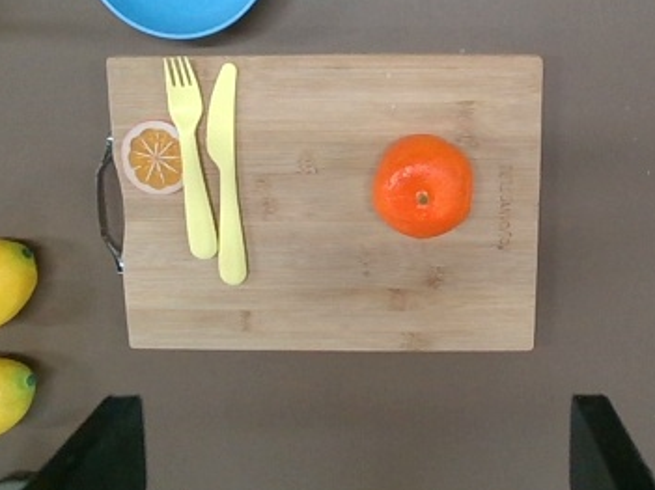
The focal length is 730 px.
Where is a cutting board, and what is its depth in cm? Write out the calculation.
Location: (334, 284)
Endpoints: (122, 203), (538, 203)
Apparent size = 538 - 122 = 416 px
Real size ≈ 32.5 cm
Depth = focal length · real size / apparent size = 730 · 32.5 / 416 = 57.0 cm
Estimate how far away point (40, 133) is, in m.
0.568
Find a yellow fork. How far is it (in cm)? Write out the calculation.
Location: (185, 103)
Endpoints: (179, 58), (204, 258)
Apparent size = √((204 - 179)² + (258 - 58)²) = 202 px
Real size ≈ 15.7 cm
Depth = focal length · real size / apparent size = 730 · 15.7 / 202 = 56.7 cm
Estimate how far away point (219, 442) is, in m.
0.614
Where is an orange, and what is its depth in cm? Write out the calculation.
Location: (426, 176)
Endpoints: (422, 135), (422, 237)
Apparent size = 237 - 135 = 102 px
Real size ≈ 7.4 cm
Depth = focal length · real size / apparent size = 730 · 7.4 / 102 = 53.0 cm
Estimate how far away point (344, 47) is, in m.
0.555
